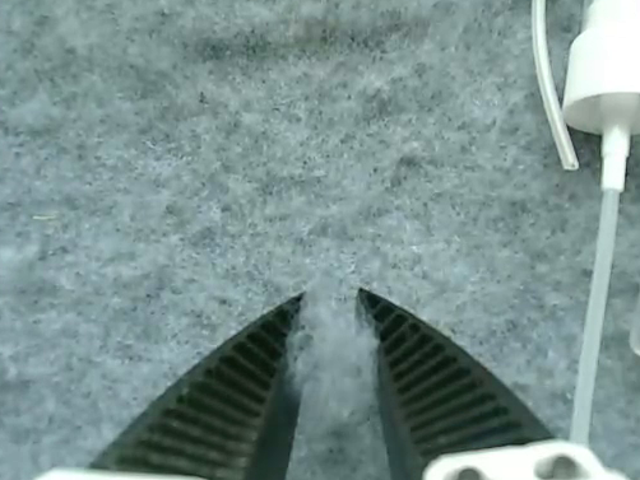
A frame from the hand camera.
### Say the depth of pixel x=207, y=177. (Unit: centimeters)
14.2 centimeters

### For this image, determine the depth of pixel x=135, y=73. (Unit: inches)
5.7 inches

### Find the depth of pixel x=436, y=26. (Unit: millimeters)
137 millimeters

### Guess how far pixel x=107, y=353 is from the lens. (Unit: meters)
0.142 meters

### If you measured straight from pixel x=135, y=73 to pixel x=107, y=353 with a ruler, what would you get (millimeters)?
69 millimeters

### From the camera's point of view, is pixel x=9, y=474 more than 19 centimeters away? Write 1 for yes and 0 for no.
0

